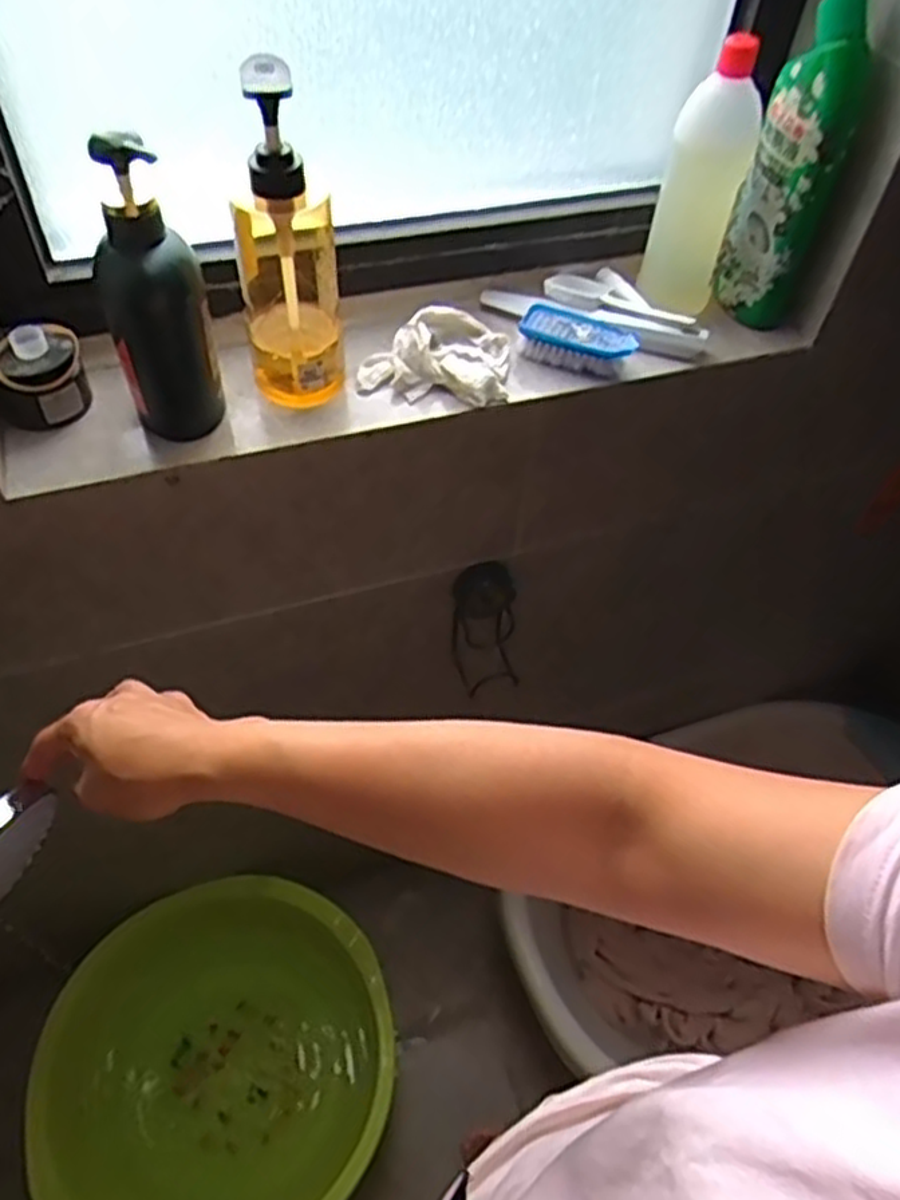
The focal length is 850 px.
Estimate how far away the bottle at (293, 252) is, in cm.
59.3
